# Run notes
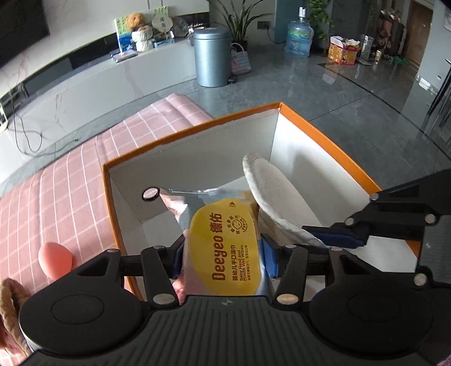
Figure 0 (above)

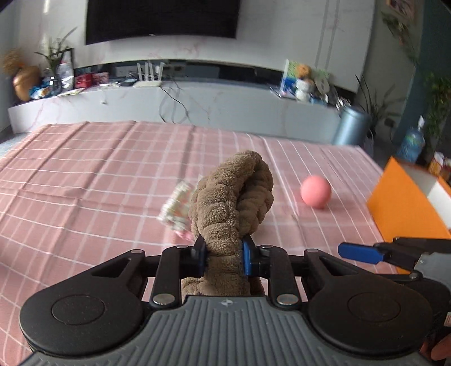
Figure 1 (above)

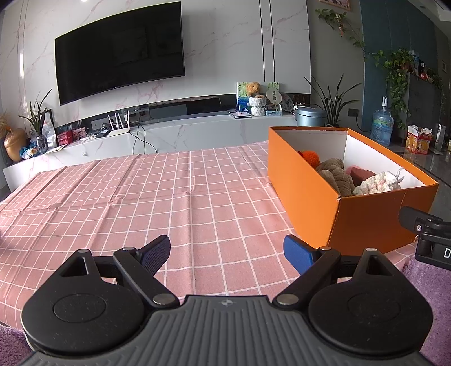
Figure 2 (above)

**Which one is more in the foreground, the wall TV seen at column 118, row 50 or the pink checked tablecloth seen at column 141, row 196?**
the pink checked tablecloth

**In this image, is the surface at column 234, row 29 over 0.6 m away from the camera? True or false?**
true

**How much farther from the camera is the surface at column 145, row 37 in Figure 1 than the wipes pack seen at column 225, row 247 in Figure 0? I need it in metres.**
1.116 m

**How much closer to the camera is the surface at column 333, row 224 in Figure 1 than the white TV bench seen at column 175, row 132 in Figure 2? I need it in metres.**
1.220 m

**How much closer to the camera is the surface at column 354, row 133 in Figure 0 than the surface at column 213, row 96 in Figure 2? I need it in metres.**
0.686 m

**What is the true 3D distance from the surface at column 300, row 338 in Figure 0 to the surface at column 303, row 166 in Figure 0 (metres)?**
approximately 0.226 m

